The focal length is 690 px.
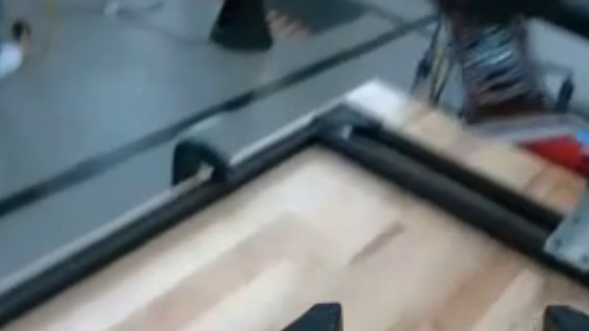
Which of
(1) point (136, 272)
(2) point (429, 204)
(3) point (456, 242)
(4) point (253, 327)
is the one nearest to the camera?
(4) point (253, 327)

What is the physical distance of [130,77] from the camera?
2618 millimetres

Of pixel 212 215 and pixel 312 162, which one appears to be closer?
pixel 212 215

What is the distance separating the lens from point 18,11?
2943 millimetres

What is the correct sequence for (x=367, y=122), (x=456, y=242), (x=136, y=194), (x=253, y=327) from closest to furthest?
(x=253, y=327) → (x=456, y=242) → (x=367, y=122) → (x=136, y=194)

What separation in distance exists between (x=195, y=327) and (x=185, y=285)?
0.049 m

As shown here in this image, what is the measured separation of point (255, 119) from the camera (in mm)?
2464

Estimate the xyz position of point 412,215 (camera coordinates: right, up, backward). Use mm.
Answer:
(122, -51, -694)

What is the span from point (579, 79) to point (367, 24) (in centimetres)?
101.1

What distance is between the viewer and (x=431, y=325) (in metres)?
0.571

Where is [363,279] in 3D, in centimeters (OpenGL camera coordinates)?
(6.3, -10.2, -61.1)

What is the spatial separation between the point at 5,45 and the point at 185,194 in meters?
2.105

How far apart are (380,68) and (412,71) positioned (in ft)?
0.471

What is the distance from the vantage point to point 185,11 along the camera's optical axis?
10.331 feet

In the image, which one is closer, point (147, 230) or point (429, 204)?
point (147, 230)

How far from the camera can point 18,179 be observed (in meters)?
2.064

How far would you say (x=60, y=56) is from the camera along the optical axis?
2693 millimetres

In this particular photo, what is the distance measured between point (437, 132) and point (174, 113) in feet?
5.619

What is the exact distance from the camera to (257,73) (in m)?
2.754

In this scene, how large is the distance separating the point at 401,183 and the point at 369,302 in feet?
0.592

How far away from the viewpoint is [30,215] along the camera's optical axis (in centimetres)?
193.6

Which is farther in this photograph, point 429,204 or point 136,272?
point 429,204

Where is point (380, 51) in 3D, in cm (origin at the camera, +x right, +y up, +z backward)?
(38.4, 49.3, -302.7)
